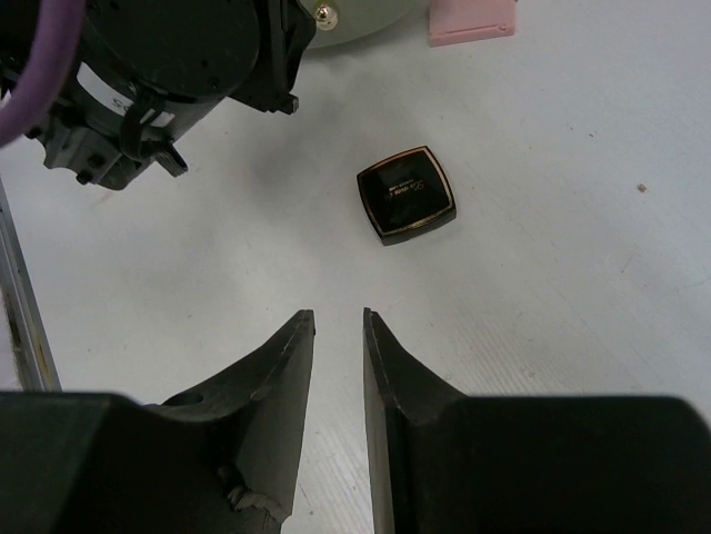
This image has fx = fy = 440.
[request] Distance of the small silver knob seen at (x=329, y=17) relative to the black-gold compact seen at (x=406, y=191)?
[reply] 15.8 centimetres
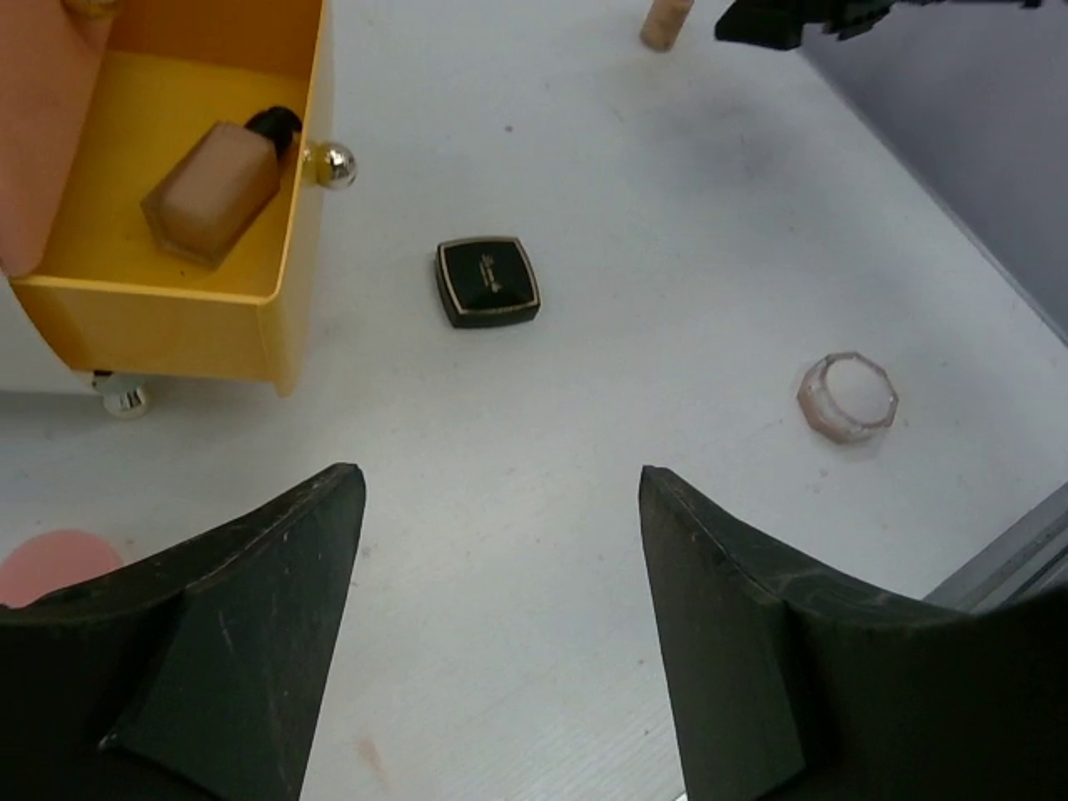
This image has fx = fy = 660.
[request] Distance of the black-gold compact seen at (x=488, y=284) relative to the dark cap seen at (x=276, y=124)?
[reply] 17.2 centimetres
